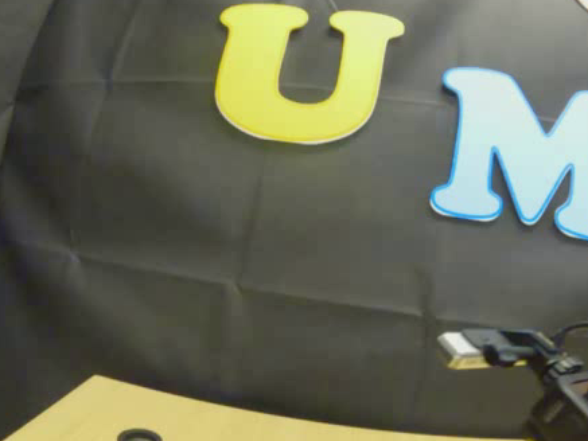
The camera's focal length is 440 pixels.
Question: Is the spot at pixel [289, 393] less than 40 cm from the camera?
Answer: No.

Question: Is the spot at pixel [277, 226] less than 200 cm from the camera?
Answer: Yes.

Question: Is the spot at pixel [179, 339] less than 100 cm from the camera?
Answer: Yes.

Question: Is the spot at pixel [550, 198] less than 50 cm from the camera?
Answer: No.

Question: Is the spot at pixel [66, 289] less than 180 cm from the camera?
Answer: Yes.

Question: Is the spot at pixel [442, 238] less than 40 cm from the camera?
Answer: No.

